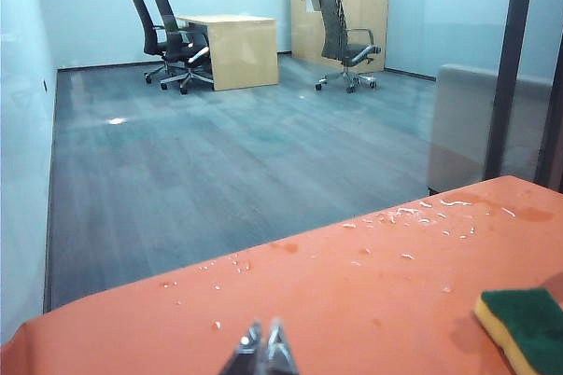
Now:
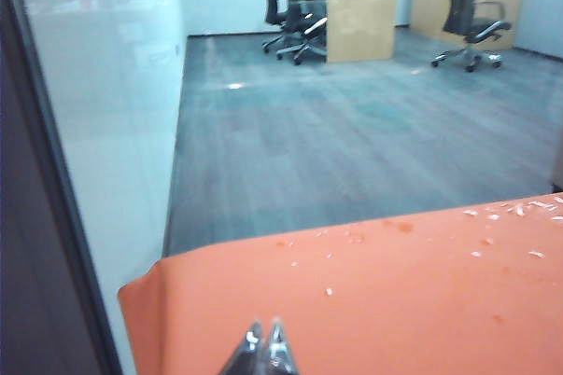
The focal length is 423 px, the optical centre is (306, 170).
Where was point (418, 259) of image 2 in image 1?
[304, 277]
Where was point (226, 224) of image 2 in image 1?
[116, 269]
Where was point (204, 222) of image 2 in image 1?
[91, 270]
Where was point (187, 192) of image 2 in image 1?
[67, 240]
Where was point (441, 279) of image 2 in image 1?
[325, 293]
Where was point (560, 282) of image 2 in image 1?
[427, 278]
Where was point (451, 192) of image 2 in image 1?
[344, 206]
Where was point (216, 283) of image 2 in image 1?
[93, 337]
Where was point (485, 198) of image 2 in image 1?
[374, 208]
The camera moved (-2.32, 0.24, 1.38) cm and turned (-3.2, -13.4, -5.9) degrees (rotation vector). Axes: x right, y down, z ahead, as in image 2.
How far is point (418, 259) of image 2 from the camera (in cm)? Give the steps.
In image 1: (304, 277)
Lens distortion: small
Corrected for the turn = (304, 277) rotated by (3.2, 13.4, 5.9) degrees = (394, 259)
Shift in x = 394 − 418 = -24 px
Pixels from centre = 394 − 306 = 88 px
Depth = (focal length × move right − pixels from centre × move ahead) ÷ shift = (423 × (-2.32) − 88 × 1.38) ÷ (-24) = (-981.36 − 121.44) ÷ (-24) = -1102.8 ÷ (-24) = 45.9 cm
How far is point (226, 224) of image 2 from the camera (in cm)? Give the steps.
In image 1: (116, 269)
Lens distortion: small
Corrected for the turn = (116, 269) rotated by (3.2, 13.4, 5.9) degrees = (219, 225)
Shift in x = 219 − 226 = -7 px, too small to triangulate
Depth ≈ 182.0 cm
